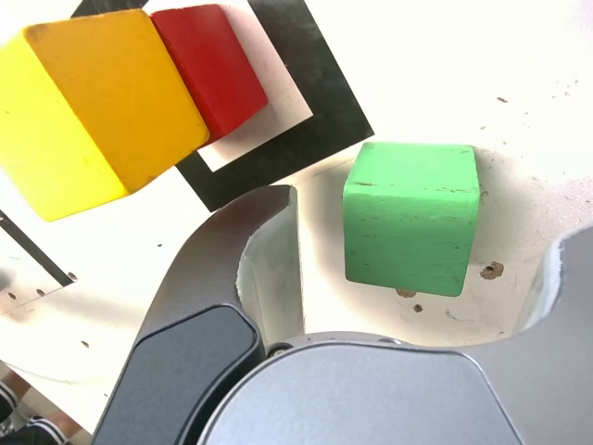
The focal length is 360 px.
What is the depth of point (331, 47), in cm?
13.0
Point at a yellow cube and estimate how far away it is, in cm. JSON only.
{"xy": [99, 115], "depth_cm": 8.4}
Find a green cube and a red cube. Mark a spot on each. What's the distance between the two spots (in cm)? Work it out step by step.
Green cube: pixel (410, 194), depth ~ 11.0 cm
Red cube: pixel (200, 41), depth ~ 11.8 cm
Difference across the image ~ 8.4 cm
Depth difference = 11.8 - 11.0 = 0.8 cm
Total distance = sqrt(difference across the image**2 + depth difference**2) = sqrt(8.4**2 + 0.8**2) = 8.4 cm
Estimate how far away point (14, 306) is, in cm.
35.5
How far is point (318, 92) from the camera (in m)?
0.14
